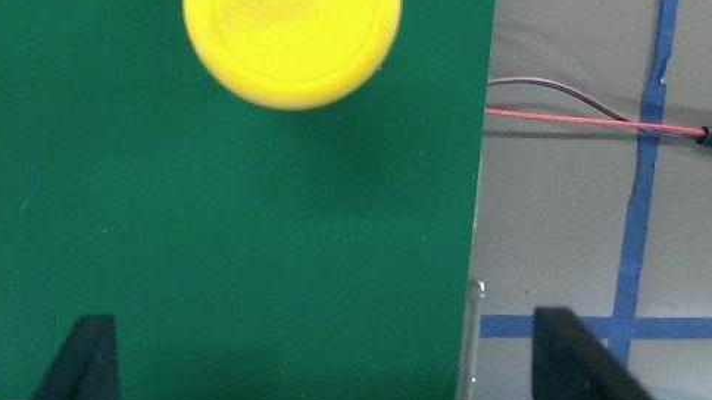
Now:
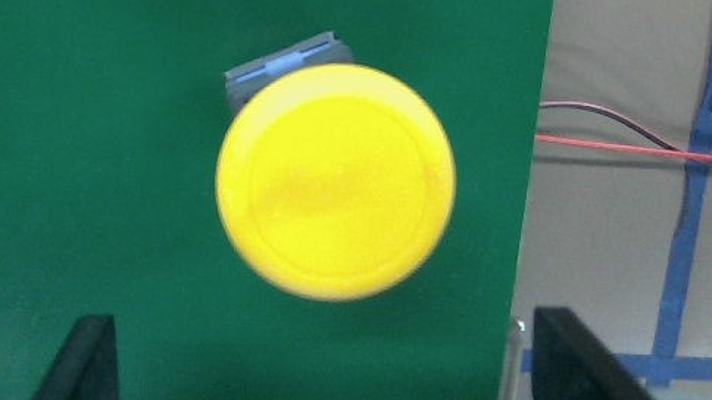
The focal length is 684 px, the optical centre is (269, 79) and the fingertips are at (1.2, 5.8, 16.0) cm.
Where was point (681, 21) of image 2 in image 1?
out of view
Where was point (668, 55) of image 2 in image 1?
[616, 31]
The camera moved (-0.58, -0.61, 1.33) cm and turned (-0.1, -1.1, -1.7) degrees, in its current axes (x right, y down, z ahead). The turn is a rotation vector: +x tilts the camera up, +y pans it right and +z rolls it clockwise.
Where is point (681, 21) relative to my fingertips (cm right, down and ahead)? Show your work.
Match in image 1: out of view, so can't triangulate
Depth by eye ≈ 25.4 cm
Right of the camera = (x − centre x) × depth / focal length = (681 − 269) × 25.4 / 684 = 15.3 cm
Down from the camera = (y − centre y) × depth / focal length = (21 − 79) × 25.4 / 684 = -2.2 cm
Offset = (right, down, depth) − fingertips = (15.3, -2.2, 25.4) − (1.2, 5.8, 16.0) = (14.1, -8.0, 9.4) cm
Between the fingers? no
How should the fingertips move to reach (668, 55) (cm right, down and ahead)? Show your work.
Match in image 1: (616, 31)
Lens distortion: small
Corrected for the turn = (616, 31) rotated by (0.1, 1.1, 1.7) degrees = (634, 40)
Parallax in x = 634 − 668 = -34 px
Pixels from centre = 634 − 269 = 365 px
Depth = (focal length × move right − pixels from centre × move ahead) / parallax = (684 × (-0.58) − 365 × 1.33) / (-34) = (-396.72 − 485.45) / (-34) = -882.17 / (-34) = 25.9 cm
Right of the camera = (x − centre x) × depth / focal length = (668 − 269) × 25.9 / 684 = 15.1 cm
Down from the camera = (y − centre y) × depth / focal length = (55 − 79) × 25.9 / 684 = -0.9 cm
Offset = (right, down, depth) − fingertips = (15.1, -0.9, 25.9) − (1.2, 5.8, 16.0) = (13.9, -6.7, 9.9) cm
Between the fingers? no
